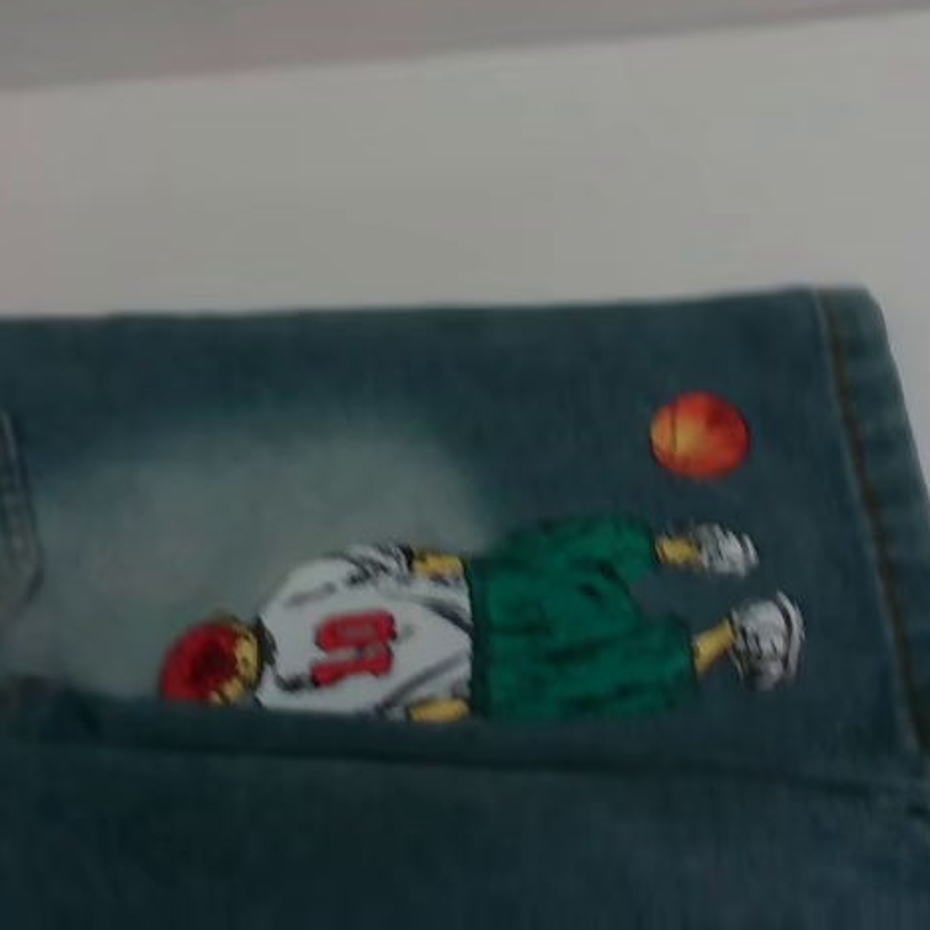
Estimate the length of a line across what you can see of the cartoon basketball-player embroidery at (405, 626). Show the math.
Actual span ≈ 16.1 cm
Edge pixels: (181, 638), (793, 606)
Apparent span = sqrt((793 - 181)^2 + (638 - 606)^2) = 613 px
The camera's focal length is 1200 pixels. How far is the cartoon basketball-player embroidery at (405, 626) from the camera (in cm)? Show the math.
Depth = focal length * actual span / apparent span = 1200 * 16.1 / 613 = 31.5 cm
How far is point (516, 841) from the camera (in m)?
0.269
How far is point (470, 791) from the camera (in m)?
0.275
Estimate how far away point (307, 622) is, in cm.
32.0
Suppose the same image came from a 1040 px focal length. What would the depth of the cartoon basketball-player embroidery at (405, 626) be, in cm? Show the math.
Depth = focal length * actual span / apparent span = 1040 * 16.1 / 613 = 27.3 cm
